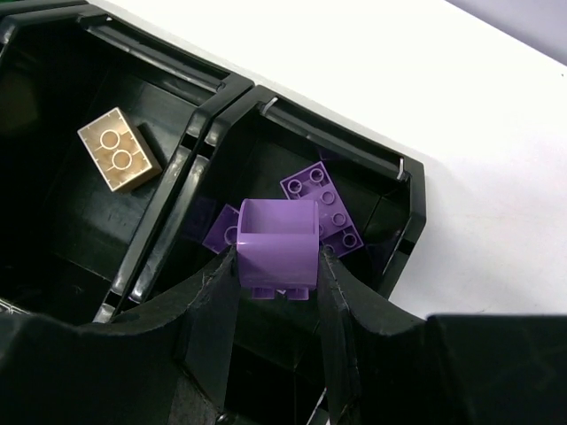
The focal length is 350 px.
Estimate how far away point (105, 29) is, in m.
0.212
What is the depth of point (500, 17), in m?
0.238
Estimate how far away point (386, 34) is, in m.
0.247
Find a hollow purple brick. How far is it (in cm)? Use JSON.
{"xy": [279, 243], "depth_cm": 13.5}
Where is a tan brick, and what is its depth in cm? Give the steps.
Position in the image: (118, 150)
Edges: (99, 118), (139, 185)
Size in pixels = √((139 − 99)² + (185 − 118)²) = 78 px
Physical size ≈ 5.1 cm
Distance = focal length × physical size ÷ size in pixels = 350 × 5.1 ÷ 78 = 22.9 cm
